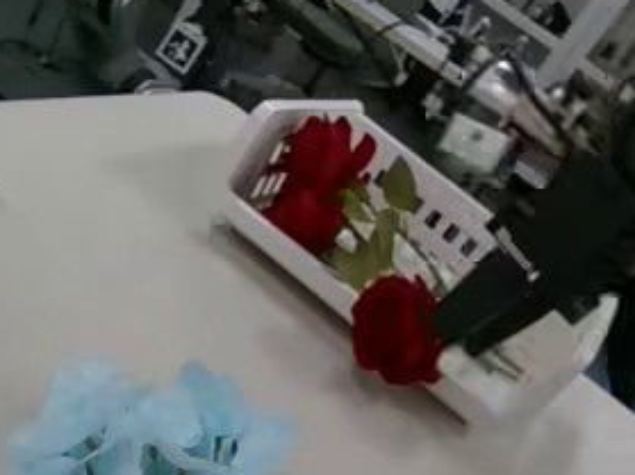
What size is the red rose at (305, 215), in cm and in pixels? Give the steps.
True size ~ 6.7 cm
Endpoints: (278, 196), (336, 236)
Size in the image = sqrt((336 - 278)**2 + (236 - 196)**2) = 70 px
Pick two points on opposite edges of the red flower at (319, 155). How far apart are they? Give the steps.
True size ~ 8.0 cm
Endpoints: (286, 153), (370, 159)
Size in the image = sqrt((370 - 286)**2 + (159 - 153)**2) = 84 px
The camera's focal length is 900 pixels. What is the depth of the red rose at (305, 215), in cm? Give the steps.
Depth = focal length * true size / size in the image = 900 * 6.7 / 70 = 86.1 cm
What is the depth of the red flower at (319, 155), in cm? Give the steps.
Depth = focal length * true size / size in the image = 900 * 8.0 / 84 = 85.7 cm
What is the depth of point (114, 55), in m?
2.324
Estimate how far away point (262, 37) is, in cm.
450.0
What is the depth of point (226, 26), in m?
2.116
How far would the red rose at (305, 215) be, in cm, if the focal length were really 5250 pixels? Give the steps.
Depth = focal length * true size / size in the image = 5250 * 6.7 / 70 = 502.5 cm
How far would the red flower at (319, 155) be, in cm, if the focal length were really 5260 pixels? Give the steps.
Depth = focal length * true size / size in the image = 5260 * 8.0 / 84 = 501.0 cm
